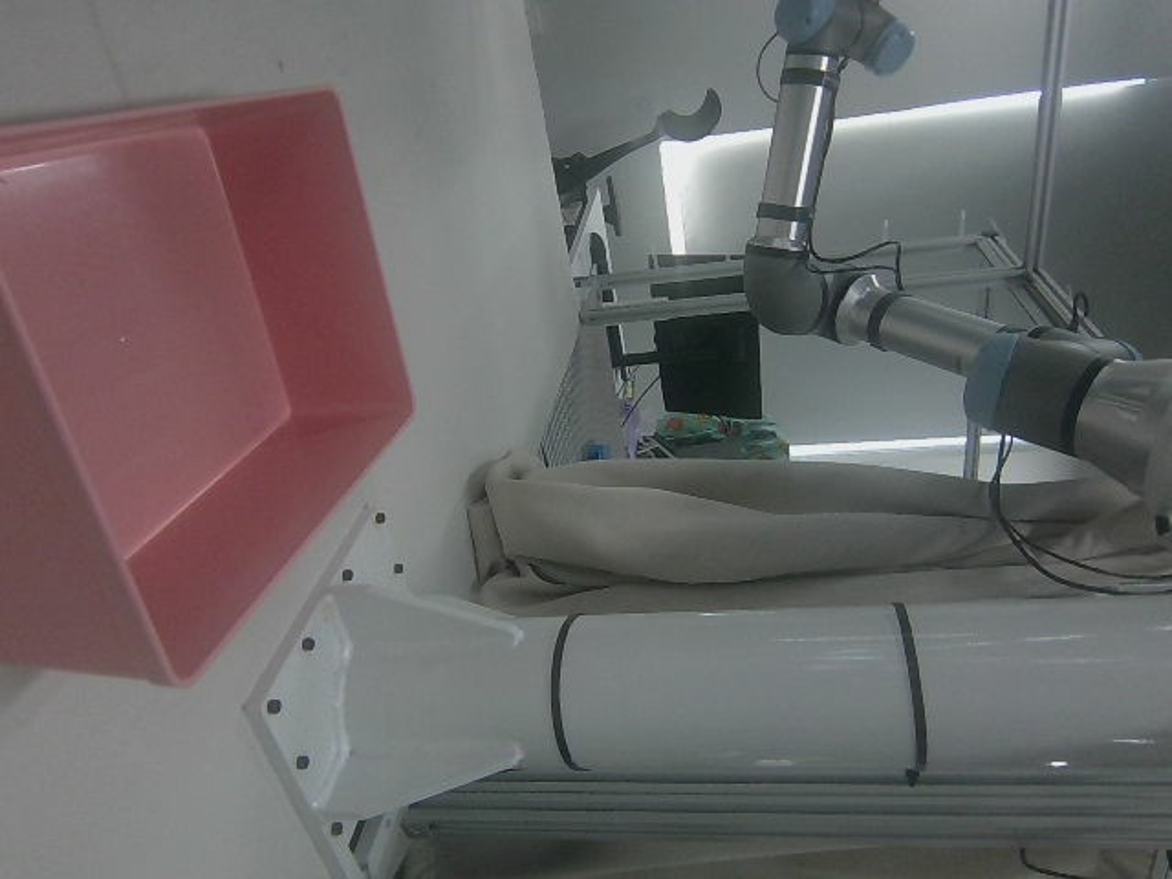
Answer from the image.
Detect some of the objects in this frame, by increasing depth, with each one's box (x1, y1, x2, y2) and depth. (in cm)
- pink plastic bin: [0, 92, 412, 685], 56.0 cm
- white cylindrical post: [311, 591, 1172, 817], 66.8 cm
- aluminum frame: [403, 778, 1172, 850], 69.5 cm
- beige fabric sheet: [405, 454, 1172, 879], 100.6 cm
- aluminum frame: [575, 0, 1101, 480], 151.6 cm

